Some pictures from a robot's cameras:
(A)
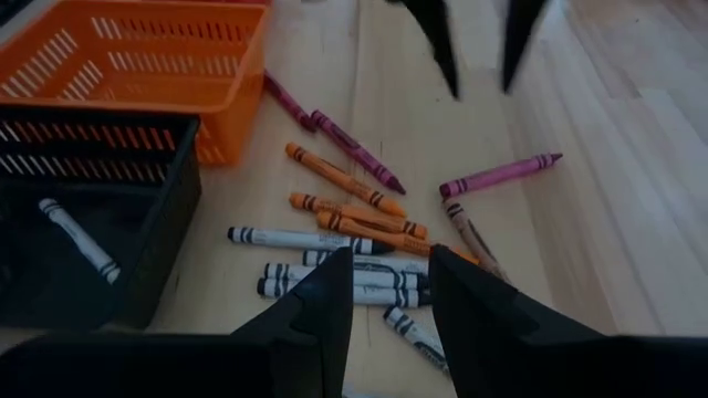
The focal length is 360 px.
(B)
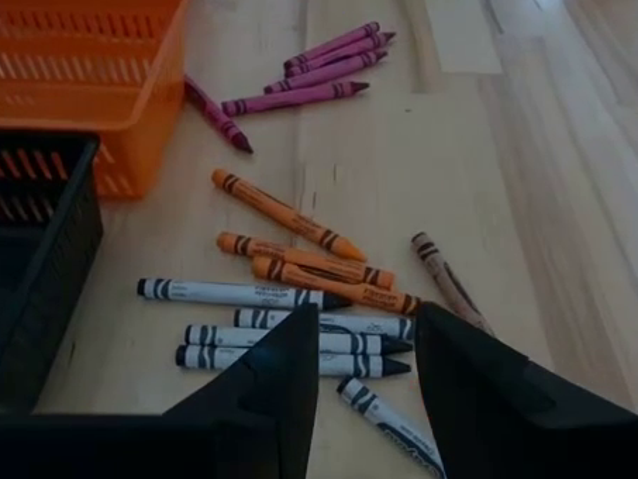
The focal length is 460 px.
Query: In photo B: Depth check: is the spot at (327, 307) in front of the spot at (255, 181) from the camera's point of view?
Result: Yes.
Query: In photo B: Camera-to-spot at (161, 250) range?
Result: Approximately 8.5 in.
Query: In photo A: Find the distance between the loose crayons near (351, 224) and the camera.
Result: Somewhere near 8.0 in.
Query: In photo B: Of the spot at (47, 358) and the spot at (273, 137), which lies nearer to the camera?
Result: The spot at (47, 358) is nearer.
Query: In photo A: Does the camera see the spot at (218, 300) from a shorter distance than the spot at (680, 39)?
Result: Yes.
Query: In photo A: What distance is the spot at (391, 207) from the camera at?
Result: The spot at (391, 207) sits about 8.3 in away.
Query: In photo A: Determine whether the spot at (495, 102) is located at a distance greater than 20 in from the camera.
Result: No.
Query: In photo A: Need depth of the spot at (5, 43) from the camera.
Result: It's about 8.5 in away.
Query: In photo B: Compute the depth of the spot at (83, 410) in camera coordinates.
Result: 6.8 in or so.
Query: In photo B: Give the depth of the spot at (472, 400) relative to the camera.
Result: Maybe 2.9 in.
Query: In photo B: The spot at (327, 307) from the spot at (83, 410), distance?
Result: Roughly 4.0 in in a straight line.
